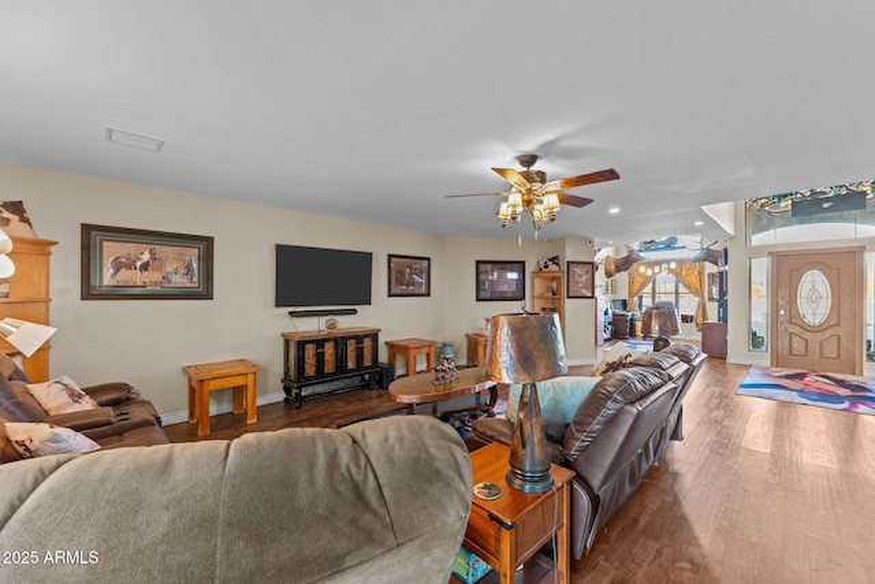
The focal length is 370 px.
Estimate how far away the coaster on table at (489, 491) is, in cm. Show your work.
Opposite edges: (473, 491), (501, 491)
Real span ≈ 11.1 cm
Apparent span = 501 − 473 = 28 px
Distance = focal length × real span ÷ apparent span = 370 × 11.1 ÷ 28 = 146.7 cm
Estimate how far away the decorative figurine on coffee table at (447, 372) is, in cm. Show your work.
Opposite edges: (442, 355), (442, 384)
Real span ≈ 28.4 cm
Apparent span = 384 − 355 = 29 px
Distance = focal length × real span ÷ apparent span = 370 × 28.4 ÷ 29 = 362.3 cm
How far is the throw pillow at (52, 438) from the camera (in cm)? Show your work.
Opposite edges: (11, 443), (97, 443)
Real span ≈ 34.8 cm
Apparent span = 97 − 11 = 86 px
Distance = focal length × real span ÷ apparent span = 370 × 34.8 ÷ 86 = 149.7 cm
